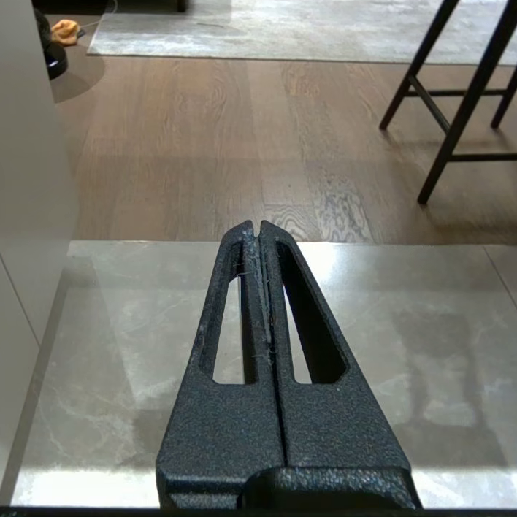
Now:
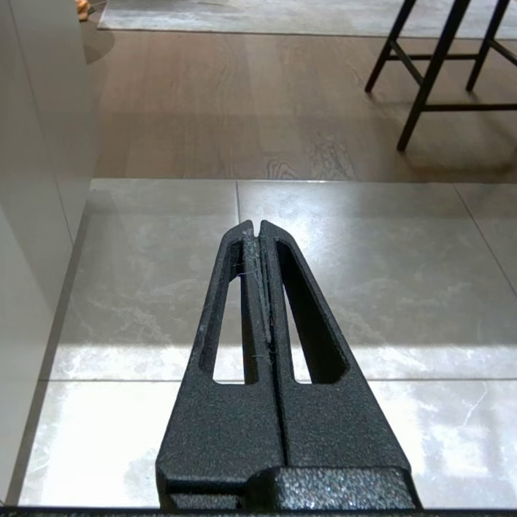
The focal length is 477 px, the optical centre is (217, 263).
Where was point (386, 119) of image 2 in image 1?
[404, 163]
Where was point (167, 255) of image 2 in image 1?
[154, 344]
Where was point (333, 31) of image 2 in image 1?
[343, 57]
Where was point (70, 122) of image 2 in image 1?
[34, 202]
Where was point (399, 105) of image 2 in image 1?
[417, 146]
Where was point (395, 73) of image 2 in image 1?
[413, 109]
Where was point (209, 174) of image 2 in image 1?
[206, 234]
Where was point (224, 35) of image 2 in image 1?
[225, 62]
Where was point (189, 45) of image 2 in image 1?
[186, 74]
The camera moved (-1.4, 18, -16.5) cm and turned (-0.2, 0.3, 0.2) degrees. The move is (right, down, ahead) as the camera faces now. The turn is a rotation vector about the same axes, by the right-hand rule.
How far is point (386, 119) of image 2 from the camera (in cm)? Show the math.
Same point in image 1: (404, 163)
Lens distortion: small
With the camera's turn undone = (404, 163) rotated by (0.2, -0.3, -0.2) degrees = (401, 161)
Disparity in y = 161 − 119 = 42 px
Pixels from centre = 161 − 263 = -102 px
Depth = (focal length × move down − pixels from centre × move ahead) ÷ disparity = (477 × 18 − (-102) × (-16.5)) ÷ 42 = (8586 − 1683) ÷ 42 = 6903 ÷ 42 = 164.4 cm
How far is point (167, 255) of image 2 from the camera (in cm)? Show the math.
Same point in image 1: (154, 344)
Lens distortion: small
With the camera's turn undone = (154, 344) rotated by (0.2, -0.3, -0.2) degrees = (152, 343)
Disparity in y = 343 − 255 = 88 px
Pixels from centre = 343 − 263 = 80 px
Depth = (focal length × move down − pixels from centre × move ahead) ÷ disparity = (477 × 18 − 80 × (-16.5)) ÷ 88 = (8586 − (-1320)) ÷ 88 = 9906 ÷ 88 = 112.6 cm
